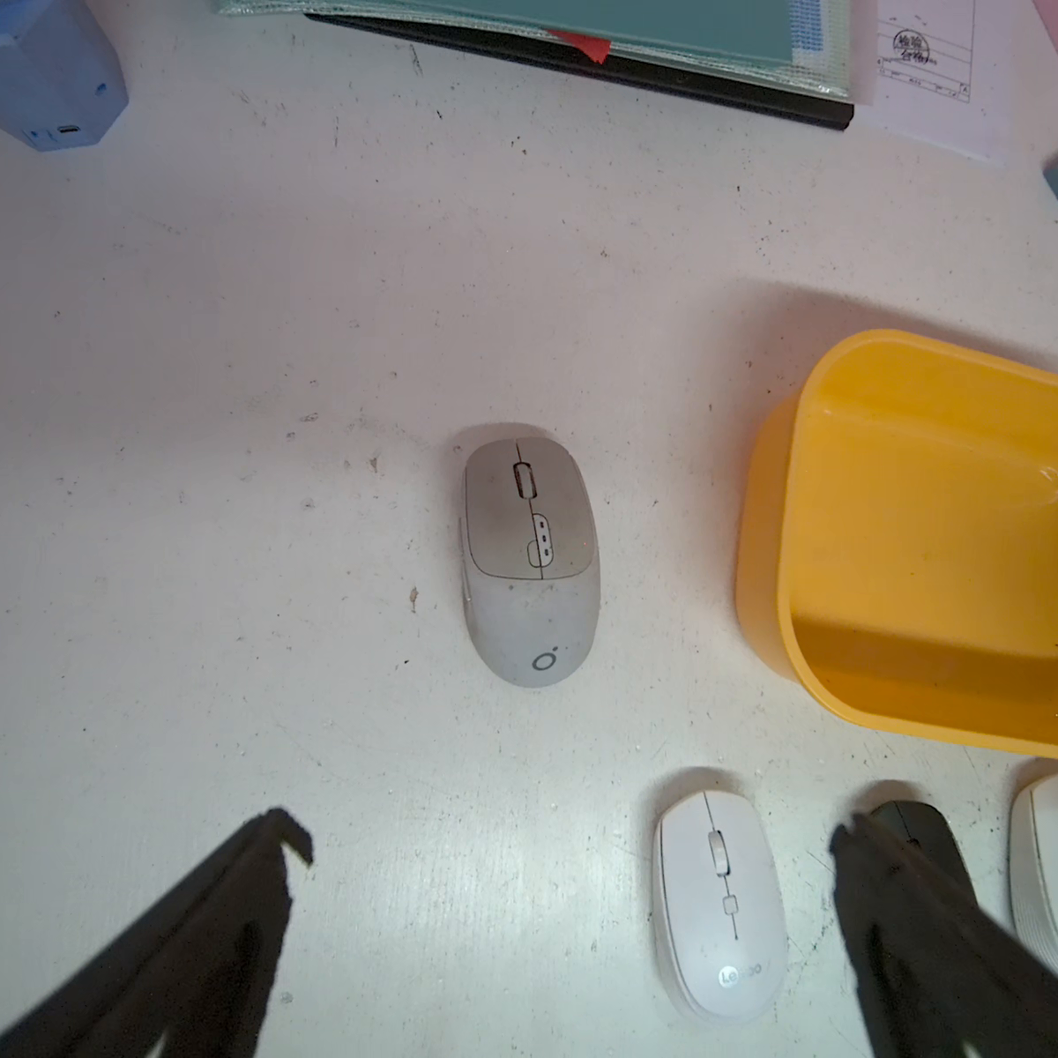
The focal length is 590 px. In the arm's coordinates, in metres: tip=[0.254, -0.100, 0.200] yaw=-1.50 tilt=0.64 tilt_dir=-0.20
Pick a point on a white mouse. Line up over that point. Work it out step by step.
White mouse: at (719, 923)
Spot straight below the gripper: (480, 693)
Offset right in the image ~ 0.109 m
Offset up in the image ~ -0.096 m
Image right, in the arm's axes = (cos(yaw), sin(yaw)) = (cos(-1.50), sin(-1.50)) = (0.071, -0.997)
Image up, in the arm's axes = (-sin(yaw), cos(yaw)) = (0.997, 0.071)
Move = offset right * image right + offset up * image up = 0.109 * (0.071, -0.997) + (-0.096) * (0.997, 0.071) = (-0.088, -0.115) m
New position = tip + move = (0.254, -0.100) + (-0.088, -0.115) = (0.166, -0.215) m
Distance to move = sqrt((-0.088)**2 + (-0.115)**2) = 0.145 m
Lined up before the move (within 0.02 m)? 0.145 >= 0.02, so no
